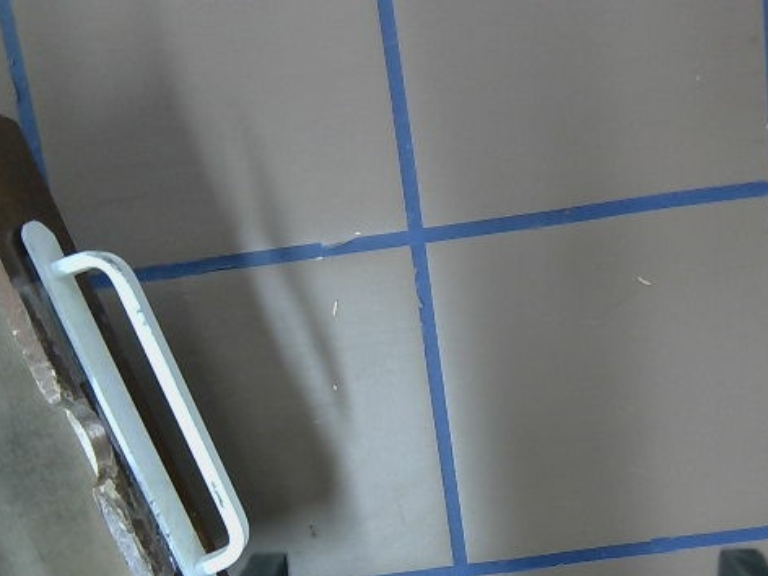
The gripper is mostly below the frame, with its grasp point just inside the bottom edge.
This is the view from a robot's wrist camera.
side shift to align with the long white bar handle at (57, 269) (m; use signs: + is right) = -0.194
vertical aim offset for the long white bar handle, gripper frame (m; positive means down) = -0.052
gripper advance to level with the long white bar handle (m) = 0.197
